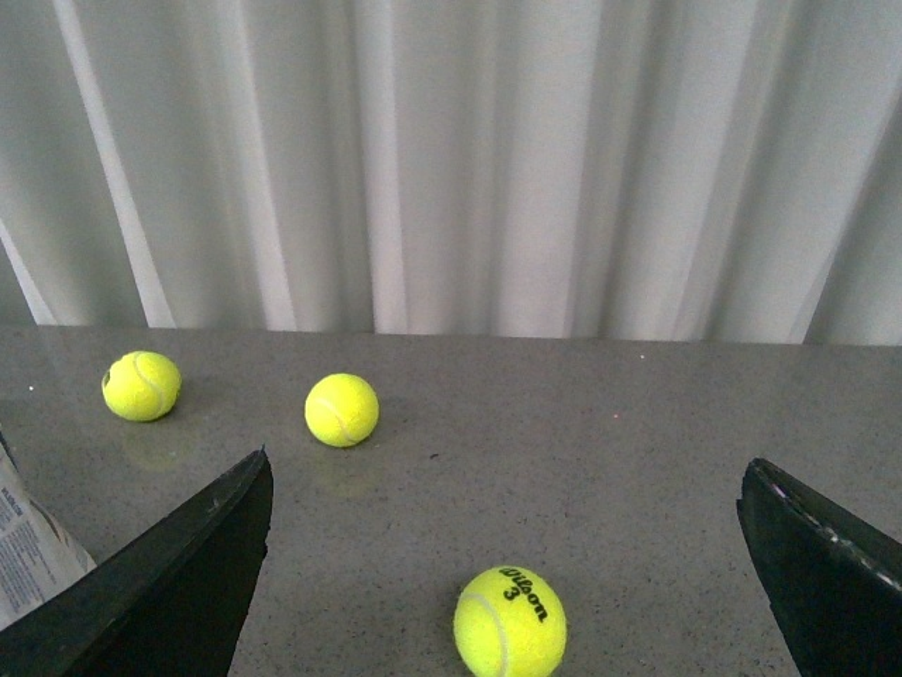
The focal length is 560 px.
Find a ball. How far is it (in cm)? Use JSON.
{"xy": [510, 621], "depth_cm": 32.0}
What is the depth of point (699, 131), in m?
0.589
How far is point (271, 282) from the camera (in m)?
0.685
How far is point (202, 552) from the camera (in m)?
0.077
